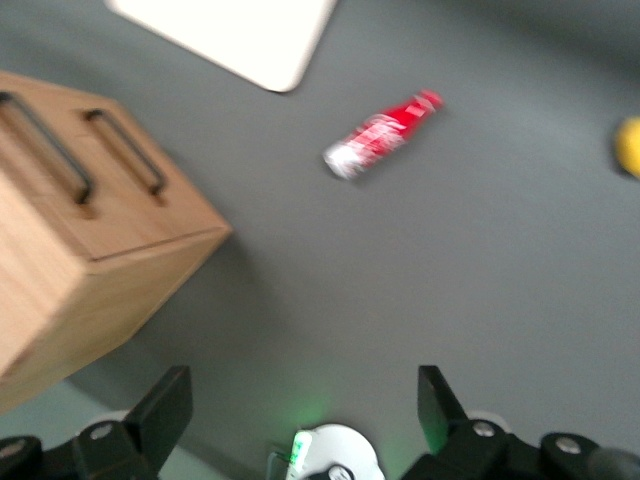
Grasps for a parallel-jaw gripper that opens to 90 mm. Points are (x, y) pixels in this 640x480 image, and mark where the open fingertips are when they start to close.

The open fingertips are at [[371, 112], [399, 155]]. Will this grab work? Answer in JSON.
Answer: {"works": true}

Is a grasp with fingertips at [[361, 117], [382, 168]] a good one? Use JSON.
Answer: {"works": true}

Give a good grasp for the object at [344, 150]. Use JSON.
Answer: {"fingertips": [[372, 114], [398, 153]]}

